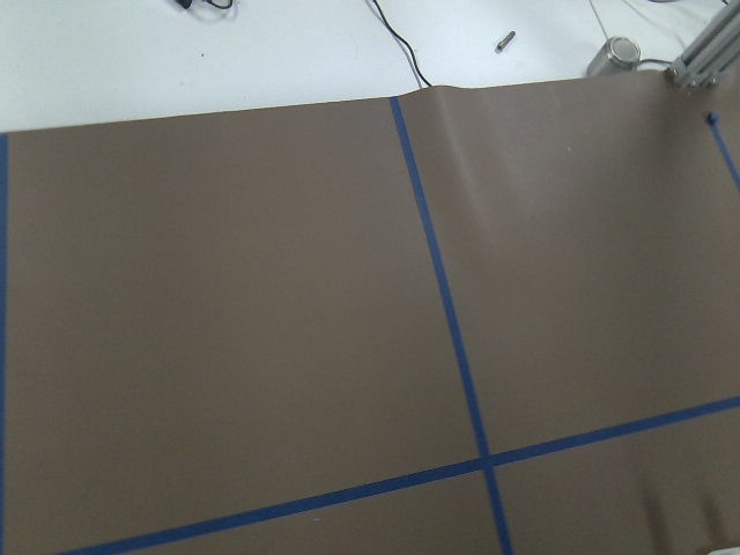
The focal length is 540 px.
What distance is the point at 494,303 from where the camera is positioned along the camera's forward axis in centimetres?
54.2

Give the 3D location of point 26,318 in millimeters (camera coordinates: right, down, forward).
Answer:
(-284, 31, 443)

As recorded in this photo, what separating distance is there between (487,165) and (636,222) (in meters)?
0.186

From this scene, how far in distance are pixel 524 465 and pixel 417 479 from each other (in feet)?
0.342

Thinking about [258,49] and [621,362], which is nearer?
[621,362]

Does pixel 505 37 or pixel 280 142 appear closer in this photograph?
pixel 280 142

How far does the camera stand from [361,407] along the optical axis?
0.483 meters

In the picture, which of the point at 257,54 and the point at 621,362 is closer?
the point at 621,362

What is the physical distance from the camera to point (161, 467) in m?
0.434

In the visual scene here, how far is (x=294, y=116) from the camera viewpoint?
21.75 inches

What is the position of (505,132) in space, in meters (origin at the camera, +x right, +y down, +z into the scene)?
(0.152, -0.167, 0.607)

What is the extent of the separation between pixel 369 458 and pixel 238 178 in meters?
0.288

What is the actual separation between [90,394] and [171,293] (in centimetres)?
10.4

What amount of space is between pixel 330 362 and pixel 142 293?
0.574 feet

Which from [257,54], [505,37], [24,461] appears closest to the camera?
[24,461]

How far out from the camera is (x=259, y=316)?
0.486 metres

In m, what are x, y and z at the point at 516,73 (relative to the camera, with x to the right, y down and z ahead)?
(0.209, -0.298, 0.773)

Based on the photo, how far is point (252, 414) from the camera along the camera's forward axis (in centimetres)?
46.1

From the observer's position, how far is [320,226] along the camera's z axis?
0.525m

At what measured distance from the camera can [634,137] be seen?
646 millimetres

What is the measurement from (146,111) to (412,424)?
0.458 m

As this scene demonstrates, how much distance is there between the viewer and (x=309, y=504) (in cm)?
45.0

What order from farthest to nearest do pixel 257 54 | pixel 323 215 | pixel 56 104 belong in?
1. pixel 257 54
2. pixel 56 104
3. pixel 323 215
